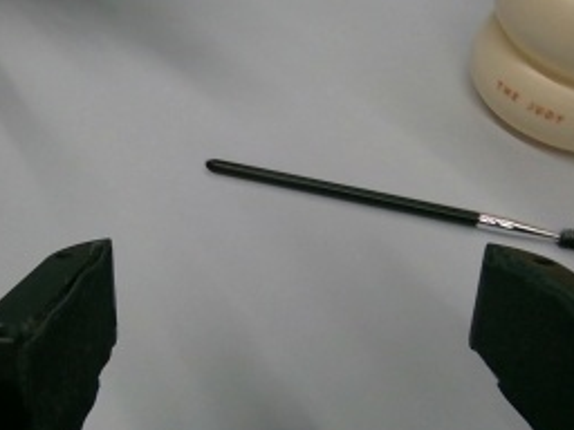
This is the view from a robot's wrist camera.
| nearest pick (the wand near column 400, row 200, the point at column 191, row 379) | The point at column 191, row 379 |
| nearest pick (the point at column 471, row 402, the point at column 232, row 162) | The point at column 471, row 402 |
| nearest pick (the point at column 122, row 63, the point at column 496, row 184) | The point at column 496, row 184 |
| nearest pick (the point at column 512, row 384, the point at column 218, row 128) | The point at column 512, row 384 |
